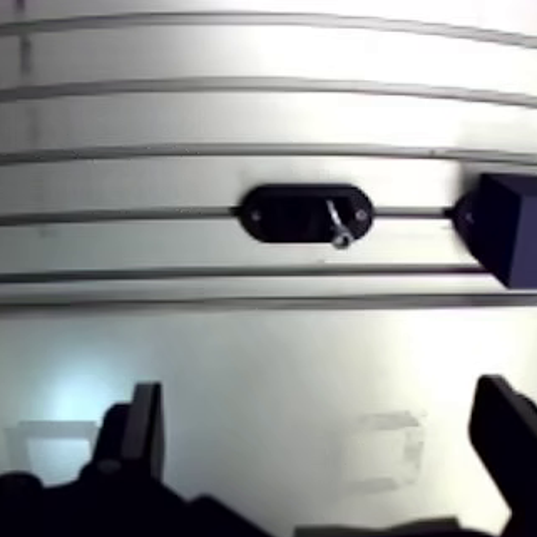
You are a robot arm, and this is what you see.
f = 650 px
<question>Guess the length of the black holder. In cm, please. Digits only.</question>
<answer>10.9</answer>
<question>What's the grasp width for the black holder? In cm, please. Digits only.</question>
<answer>4.5</answer>
<question>Estimate the true distance between the block near x=527, y=231 and the black holder near x=280, y=214. In cm, please. Digits only.</question>
<answer>19.0</answer>
<question>From the camera, how far is the black holder? In cm, please. Digits only.</question>
<answer>47.8</answer>
<question>What's the distance to the block from the camera position? In cm, please. Digits only.</question>
<answer>43.2</answer>
